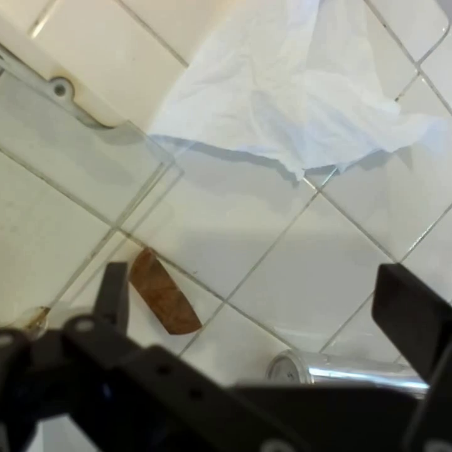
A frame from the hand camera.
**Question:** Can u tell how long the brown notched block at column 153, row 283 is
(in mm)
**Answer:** 68 mm

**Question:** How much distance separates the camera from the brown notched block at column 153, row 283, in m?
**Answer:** 0.324 m

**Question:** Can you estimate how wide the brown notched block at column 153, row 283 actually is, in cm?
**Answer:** 2.4 cm

